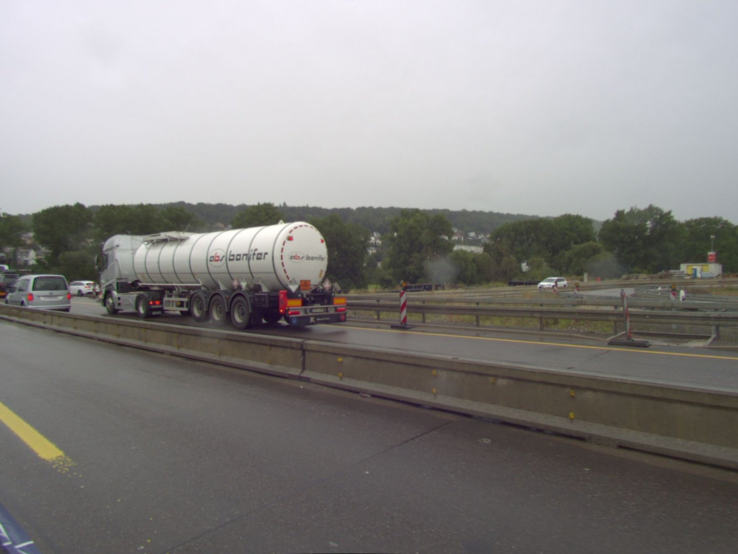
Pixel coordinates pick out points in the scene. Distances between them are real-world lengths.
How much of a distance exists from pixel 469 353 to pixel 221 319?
28.8 ft

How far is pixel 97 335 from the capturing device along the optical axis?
38.2 feet

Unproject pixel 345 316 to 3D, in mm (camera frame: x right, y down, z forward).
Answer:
(-713, 1149, 13682)

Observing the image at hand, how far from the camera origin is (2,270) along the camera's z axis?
134ft

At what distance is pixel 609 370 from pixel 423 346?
18.3 ft

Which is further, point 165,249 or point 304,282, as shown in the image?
point 165,249

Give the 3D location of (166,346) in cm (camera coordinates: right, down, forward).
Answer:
(-419, 140, 938)

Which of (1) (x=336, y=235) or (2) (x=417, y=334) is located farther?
(1) (x=336, y=235)

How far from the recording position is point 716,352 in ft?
30.7

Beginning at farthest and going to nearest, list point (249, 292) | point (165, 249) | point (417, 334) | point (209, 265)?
point (165, 249) → point (209, 265) → point (249, 292) → point (417, 334)

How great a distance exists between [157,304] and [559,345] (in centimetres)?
1478

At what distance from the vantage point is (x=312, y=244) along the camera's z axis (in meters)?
13.3

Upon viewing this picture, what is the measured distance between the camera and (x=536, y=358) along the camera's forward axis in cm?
893

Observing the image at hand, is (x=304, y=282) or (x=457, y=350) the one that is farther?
(x=304, y=282)

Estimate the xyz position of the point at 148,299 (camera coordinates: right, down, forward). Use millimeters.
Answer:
(-9009, 886, 18442)

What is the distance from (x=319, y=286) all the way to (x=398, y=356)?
375 cm

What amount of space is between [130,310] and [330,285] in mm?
11185

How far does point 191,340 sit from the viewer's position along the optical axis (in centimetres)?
876

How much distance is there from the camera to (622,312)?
40.4 feet

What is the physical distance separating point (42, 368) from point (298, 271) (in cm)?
666

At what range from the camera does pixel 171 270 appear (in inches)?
695

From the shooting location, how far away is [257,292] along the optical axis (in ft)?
45.5

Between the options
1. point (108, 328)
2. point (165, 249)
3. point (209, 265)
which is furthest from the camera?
point (165, 249)
